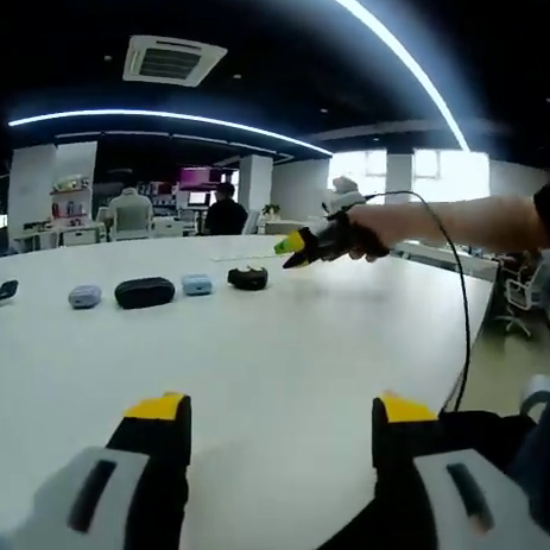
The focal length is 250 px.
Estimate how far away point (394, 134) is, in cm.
397.0
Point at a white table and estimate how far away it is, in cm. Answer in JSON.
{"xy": [288, 360], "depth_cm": 22.4}
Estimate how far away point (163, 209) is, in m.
5.325
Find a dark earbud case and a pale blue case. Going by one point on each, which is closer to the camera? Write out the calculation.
Dark earbud case: pixel (247, 278), depth ≈ 41.4 cm
Pale blue case: pixel (197, 284), depth ≈ 37.1 cm
Comparison: 37.1 < 41.4
Answer: pale blue case
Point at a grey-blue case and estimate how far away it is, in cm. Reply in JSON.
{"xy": [84, 296], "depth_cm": 27.2}
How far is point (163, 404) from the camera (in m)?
0.089
